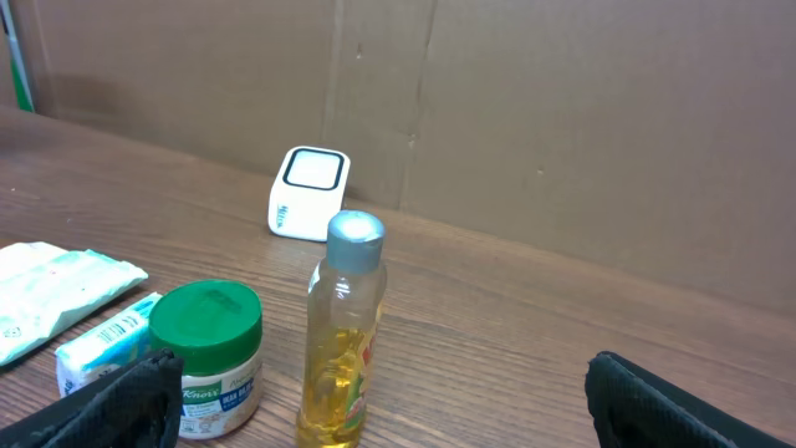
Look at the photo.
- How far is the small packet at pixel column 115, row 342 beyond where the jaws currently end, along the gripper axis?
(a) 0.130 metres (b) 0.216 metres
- a
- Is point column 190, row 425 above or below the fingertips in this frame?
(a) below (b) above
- a
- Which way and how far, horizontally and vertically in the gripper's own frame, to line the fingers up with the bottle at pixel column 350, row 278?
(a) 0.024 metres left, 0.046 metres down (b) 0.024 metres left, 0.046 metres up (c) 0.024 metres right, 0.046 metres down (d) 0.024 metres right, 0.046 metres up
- a
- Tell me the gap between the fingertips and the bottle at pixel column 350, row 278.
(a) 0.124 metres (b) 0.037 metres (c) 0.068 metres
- a
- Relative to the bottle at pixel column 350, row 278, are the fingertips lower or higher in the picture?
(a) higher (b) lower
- b
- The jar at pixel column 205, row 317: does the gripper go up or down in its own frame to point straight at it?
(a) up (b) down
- b
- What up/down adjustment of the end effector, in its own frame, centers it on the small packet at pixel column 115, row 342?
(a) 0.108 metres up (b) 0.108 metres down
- b
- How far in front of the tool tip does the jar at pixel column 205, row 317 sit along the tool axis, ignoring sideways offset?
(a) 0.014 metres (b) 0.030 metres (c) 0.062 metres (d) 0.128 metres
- d
